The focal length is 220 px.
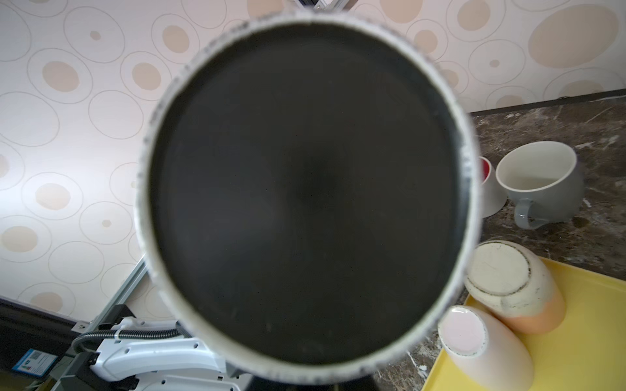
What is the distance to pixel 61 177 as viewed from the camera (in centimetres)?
49.9

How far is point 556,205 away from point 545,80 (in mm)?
305

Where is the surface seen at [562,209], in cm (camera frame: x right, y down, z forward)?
(34.8, 2.1, 30.4)

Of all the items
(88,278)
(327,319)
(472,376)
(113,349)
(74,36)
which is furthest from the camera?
(88,278)

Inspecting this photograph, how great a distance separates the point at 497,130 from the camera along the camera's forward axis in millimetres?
493

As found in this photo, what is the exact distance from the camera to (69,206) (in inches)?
20.17

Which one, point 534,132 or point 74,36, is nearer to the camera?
point 534,132

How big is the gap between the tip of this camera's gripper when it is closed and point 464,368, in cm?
27.9

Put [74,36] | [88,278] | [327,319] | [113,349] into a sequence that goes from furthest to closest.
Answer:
[88,278] → [74,36] → [113,349] → [327,319]

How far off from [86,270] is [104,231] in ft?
0.326

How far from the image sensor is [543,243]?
13.02 inches

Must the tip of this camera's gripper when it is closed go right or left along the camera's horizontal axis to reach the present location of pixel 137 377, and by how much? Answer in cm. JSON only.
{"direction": "left", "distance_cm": 24.8}

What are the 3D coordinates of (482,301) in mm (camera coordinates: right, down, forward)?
(214, 128, 275)

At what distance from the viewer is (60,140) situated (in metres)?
0.490

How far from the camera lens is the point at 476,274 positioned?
0.288m

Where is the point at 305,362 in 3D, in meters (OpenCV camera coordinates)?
(-0.002, 0.046, 0.064)

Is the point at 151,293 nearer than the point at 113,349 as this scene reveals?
No

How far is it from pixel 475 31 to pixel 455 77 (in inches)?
4.62

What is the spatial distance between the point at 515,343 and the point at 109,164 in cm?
81.6

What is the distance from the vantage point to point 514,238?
0.361 meters

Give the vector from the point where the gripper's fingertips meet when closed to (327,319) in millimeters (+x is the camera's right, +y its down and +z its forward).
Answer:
(5, -15, -30)

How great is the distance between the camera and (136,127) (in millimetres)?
538

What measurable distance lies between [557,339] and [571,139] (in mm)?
314

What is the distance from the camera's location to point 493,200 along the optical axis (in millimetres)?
382

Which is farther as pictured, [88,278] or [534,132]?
[88,278]

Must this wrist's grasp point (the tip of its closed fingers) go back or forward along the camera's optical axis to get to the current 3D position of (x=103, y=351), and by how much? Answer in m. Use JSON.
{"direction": "forward", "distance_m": 0.195}

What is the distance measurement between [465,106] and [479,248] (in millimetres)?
469
